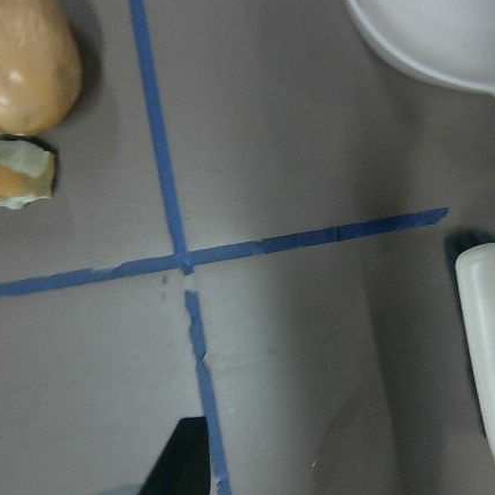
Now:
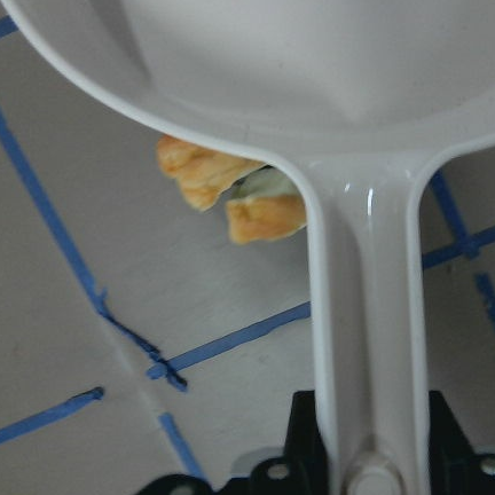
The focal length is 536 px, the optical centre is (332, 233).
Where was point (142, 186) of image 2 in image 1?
out of view
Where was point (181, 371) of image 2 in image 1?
out of view
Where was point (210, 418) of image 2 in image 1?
out of view
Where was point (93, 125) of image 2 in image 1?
out of view
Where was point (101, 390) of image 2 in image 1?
out of view
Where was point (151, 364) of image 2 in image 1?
out of view
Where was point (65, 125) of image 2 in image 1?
out of view
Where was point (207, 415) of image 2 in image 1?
out of view
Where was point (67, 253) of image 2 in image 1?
out of view
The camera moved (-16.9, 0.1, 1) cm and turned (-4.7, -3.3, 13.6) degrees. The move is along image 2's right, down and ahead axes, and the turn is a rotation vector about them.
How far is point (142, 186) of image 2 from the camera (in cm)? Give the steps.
Same point in image 1: out of view, so can't triangulate
Depth by eye ≈ 34.9 cm
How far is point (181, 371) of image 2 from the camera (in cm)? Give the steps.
Same point in image 1: out of view, so can't triangulate
Depth by eye ≈ 37.9 cm
